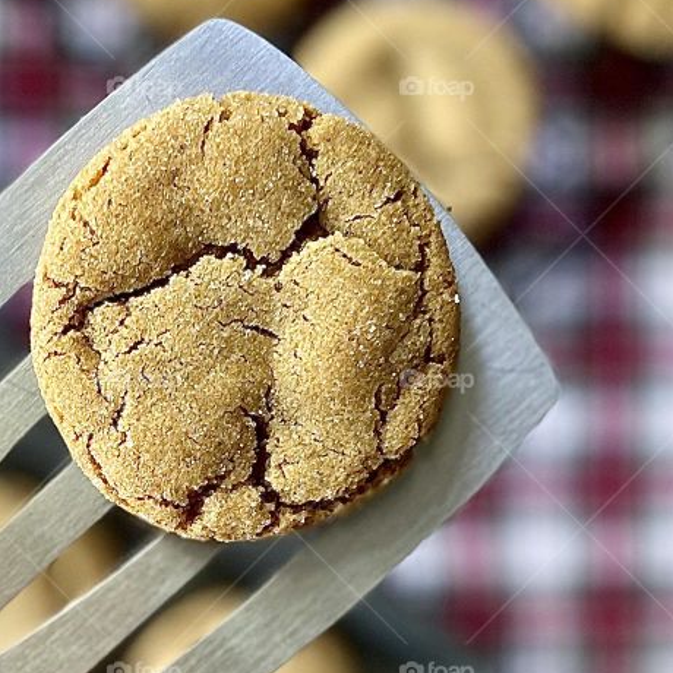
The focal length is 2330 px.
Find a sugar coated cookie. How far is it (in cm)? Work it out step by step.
Position in the image: (243, 318)
Opposite edges: (208, 537), (278, 98)
Span in pixels = √((278 - 208)² + (537 - 98)²) = 445 px
True span ≈ 6.5 cm
Distance from the camera = focal length · true span / span in pixels = 2330 · 6.5 / 445 = 34.0 cm
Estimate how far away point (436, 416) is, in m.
0.34
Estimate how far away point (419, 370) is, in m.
0.34
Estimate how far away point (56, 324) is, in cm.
34.1
